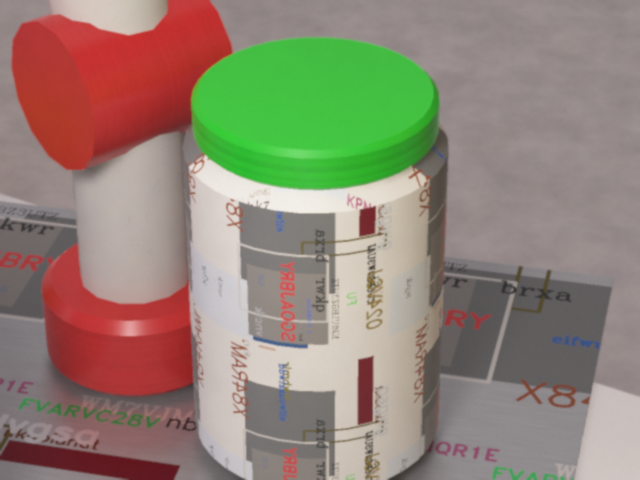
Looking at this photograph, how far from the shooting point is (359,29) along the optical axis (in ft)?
8.933

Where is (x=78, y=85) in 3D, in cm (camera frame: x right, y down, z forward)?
(-8.3, -5.3, 67.7)

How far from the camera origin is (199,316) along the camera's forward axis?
0.684m

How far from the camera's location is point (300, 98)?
65.4 cm

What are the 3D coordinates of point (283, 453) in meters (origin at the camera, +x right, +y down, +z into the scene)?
(-0.013, 0.074, 0.686)

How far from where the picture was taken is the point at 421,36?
8.873 feet

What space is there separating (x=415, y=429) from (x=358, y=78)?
12.8cm

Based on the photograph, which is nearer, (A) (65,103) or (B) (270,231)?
(B) (270,231)

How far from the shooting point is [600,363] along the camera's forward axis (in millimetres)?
2069

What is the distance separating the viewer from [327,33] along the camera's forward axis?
2713mm

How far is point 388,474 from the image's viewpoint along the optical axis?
699mm

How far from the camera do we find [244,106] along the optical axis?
2.130ft

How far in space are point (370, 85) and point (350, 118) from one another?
0.93 inches

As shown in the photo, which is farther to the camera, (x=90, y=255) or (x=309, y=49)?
(x=90, y=255)

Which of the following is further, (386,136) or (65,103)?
(65,103)

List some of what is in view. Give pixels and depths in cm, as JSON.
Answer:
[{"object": "jar", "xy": [316, 259], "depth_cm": 64.1}]

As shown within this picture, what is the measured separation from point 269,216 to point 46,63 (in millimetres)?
111

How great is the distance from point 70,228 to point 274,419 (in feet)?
0.675
